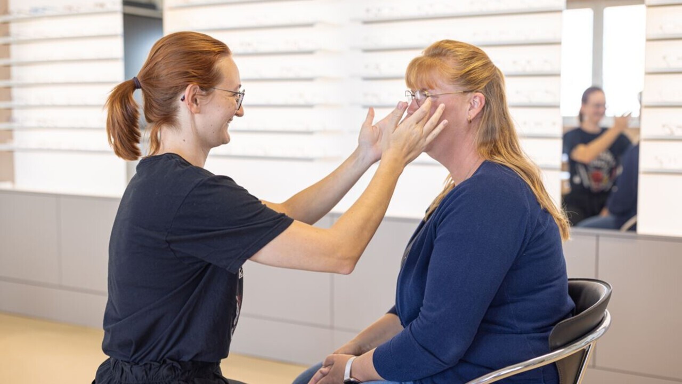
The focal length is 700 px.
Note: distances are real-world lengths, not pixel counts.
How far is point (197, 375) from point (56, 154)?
12.5 ft

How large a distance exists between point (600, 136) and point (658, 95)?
2.14 m

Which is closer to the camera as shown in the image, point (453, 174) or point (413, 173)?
point (453, 174)

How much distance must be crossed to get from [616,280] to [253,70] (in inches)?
91.4

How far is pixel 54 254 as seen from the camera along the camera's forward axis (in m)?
4.87

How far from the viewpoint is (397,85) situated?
3.81m

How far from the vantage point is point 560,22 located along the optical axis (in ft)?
11.3

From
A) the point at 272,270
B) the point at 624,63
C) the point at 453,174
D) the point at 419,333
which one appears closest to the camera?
the point at 419,333

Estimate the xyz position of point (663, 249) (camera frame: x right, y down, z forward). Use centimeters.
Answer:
(147, 26, 321)

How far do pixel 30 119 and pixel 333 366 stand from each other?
406cm

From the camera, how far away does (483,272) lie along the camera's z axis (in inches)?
62.9

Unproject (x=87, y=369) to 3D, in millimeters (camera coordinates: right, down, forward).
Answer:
(-1457, 1022, 4039)

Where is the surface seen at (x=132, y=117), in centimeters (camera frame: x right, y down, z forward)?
(-56, -20, 189)

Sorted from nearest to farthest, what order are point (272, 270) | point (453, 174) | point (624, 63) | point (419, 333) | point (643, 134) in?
point (419, 333) < point (453, 174) < point (643, 134) < point (272, 270) < point (624, 63)

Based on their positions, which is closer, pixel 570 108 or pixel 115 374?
pixel 115 374

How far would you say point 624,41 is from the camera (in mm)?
5535

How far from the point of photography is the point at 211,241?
5.45ft

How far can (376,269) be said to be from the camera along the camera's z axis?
3.82 metres

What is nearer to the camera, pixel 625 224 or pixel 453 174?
pixel 453 174

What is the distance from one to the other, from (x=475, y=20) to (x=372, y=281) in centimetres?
148

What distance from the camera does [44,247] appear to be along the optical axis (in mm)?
4910

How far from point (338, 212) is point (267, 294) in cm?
70

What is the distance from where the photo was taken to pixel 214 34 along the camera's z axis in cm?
436
